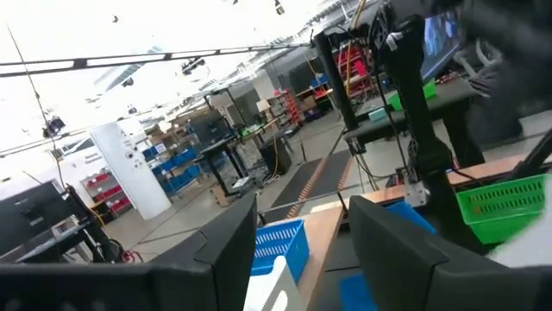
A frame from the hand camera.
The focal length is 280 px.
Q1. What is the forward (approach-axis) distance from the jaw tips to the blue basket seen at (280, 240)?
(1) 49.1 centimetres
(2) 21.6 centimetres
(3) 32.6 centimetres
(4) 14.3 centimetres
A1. 3

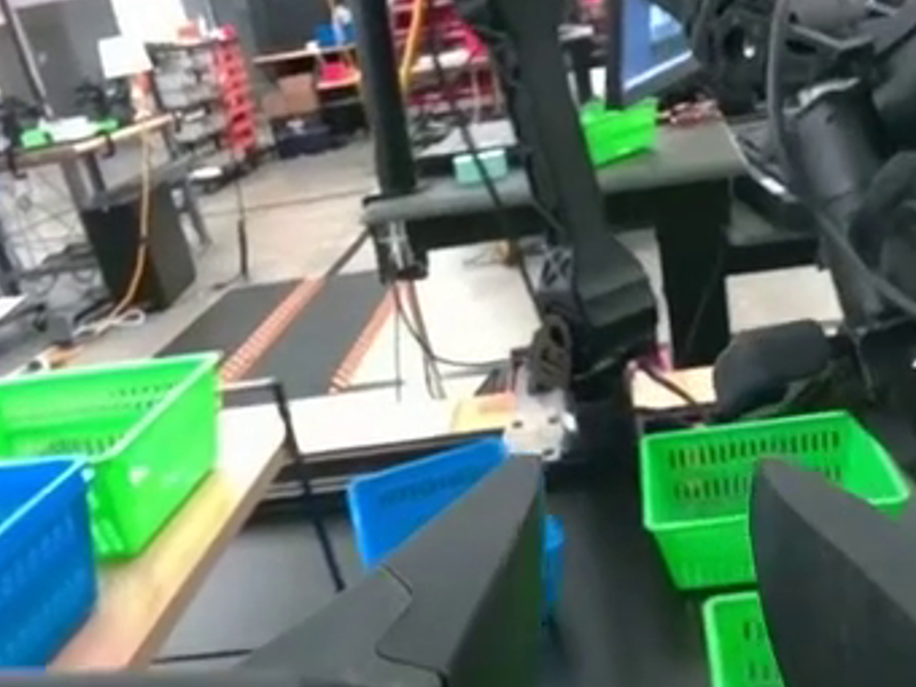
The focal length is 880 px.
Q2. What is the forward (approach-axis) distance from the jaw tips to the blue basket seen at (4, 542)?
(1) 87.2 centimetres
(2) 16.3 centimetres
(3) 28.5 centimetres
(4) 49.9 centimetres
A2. 2

